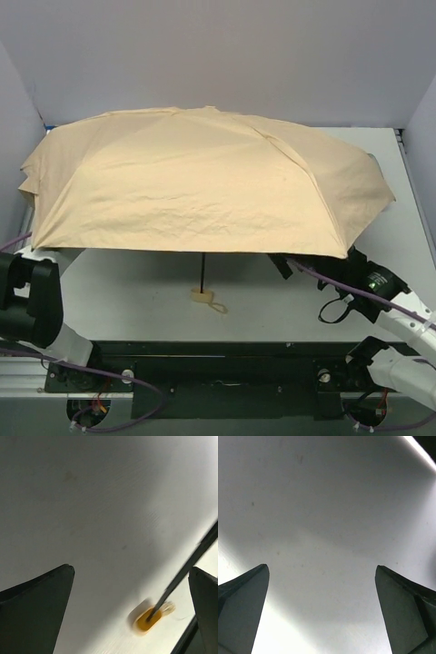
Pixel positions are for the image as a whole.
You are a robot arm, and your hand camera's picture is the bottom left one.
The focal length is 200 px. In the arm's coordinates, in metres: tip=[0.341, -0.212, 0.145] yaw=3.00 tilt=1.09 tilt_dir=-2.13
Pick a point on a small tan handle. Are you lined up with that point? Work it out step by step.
Small tan handle: pixel (147, 620)
Spot straight below the gripper: (69, 565)
Gap right in the picture ~ 0.128 m
Gap up in the picture ~ -0.092 m
Picture right, in the arm's axes = (cos(yaw), sin(yaw)) = (cos(3.00), sin(3.00)) = (-0.990, 0.141)
Picture up, in the arm's axes = (-sin(yaw), cos(yaw)) = (-0.141, -0.990)
Move = gap right * picture right + gap up * picture up = 0.128 * (-0.990, 0.141) + (-0.092) * (-0.141, -0.990) = (-0.114, 0.109) m
Goal = tip + move = (0.341, -0.212) + (-0.114, 0.109) = (0.227, -0.103) m
Length of the move = sqrt((-0.114)**2 + 0.109**2) = 0.158 m
Lined up (within 0.02 m)? 0.158 >= 0.02, so no
